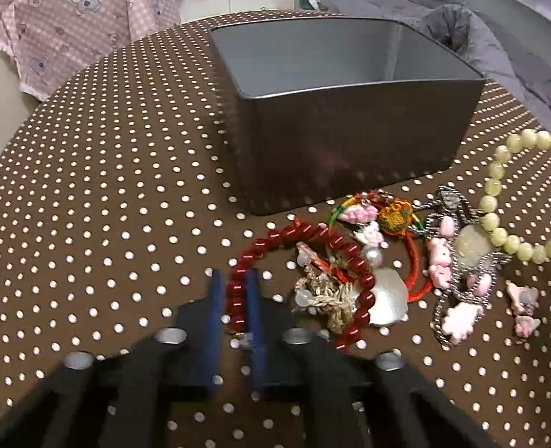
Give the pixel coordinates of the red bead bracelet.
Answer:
[298,278]

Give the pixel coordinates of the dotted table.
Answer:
(95, 215)

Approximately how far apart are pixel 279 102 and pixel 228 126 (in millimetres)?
66

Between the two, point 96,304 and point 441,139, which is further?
point 441,139

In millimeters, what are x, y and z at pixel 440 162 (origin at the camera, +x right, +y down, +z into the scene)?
(105, -36, 168)

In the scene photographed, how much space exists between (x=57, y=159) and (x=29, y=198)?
0.039 m

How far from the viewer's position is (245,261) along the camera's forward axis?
0.434 ft

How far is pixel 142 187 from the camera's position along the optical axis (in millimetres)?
160

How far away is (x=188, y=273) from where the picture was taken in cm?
13.1

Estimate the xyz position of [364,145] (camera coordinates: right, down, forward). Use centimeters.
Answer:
(4.3, -3.7, 13.6)

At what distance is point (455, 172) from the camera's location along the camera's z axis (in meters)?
0.175

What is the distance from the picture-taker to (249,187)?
143mm

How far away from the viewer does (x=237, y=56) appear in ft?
0.554

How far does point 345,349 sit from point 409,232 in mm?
67

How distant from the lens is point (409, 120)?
0.131 metres

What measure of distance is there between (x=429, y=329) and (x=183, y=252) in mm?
120

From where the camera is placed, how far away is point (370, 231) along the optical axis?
0.452 feet

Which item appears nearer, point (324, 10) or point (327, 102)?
point (327, 102)

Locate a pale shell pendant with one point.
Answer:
(389, 302)

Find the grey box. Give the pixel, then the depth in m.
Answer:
[345,112], 0.118 m

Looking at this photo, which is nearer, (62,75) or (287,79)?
(287,79)

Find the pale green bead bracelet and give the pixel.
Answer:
(525, 200)
